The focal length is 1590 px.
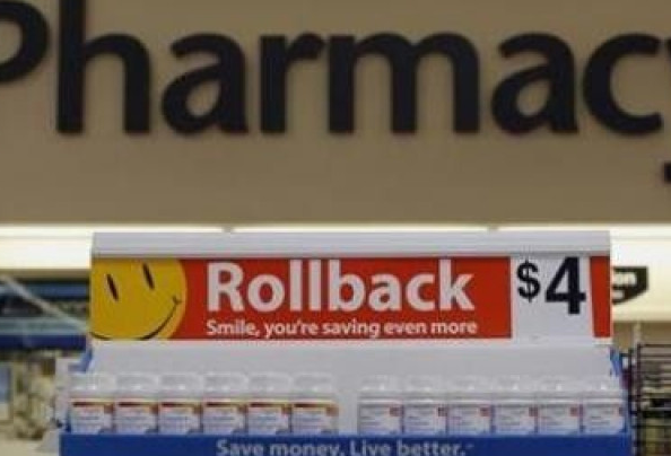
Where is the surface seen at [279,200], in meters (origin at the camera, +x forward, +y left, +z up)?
(10.29, 0.36, 0.18)

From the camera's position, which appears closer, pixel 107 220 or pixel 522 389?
pixel 522 389

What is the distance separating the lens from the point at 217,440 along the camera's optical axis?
3.55 meters

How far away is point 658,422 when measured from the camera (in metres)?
3.78

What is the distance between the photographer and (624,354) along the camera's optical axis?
397cm

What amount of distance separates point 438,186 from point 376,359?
656cm

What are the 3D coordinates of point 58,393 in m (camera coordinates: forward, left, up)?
(3.82, 0.66, -0.40)

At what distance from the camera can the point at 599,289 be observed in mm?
3822

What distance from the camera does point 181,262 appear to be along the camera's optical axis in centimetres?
388

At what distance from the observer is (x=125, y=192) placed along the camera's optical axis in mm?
10369

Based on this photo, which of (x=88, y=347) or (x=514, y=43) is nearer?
(x=88, y=347)

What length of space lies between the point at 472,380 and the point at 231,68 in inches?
275

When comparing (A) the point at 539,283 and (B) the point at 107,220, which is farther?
(B) the point at 107,220

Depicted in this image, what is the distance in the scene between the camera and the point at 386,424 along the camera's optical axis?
3.56 meters

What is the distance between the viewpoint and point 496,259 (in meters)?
3.84

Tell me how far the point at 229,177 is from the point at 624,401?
694cm

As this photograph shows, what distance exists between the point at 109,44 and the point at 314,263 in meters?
6.88

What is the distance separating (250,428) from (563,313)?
0.82 meters

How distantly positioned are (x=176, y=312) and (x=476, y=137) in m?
6.62

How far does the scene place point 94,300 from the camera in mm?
3868

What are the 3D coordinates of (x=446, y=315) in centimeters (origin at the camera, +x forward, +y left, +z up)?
(384, -27, -21)
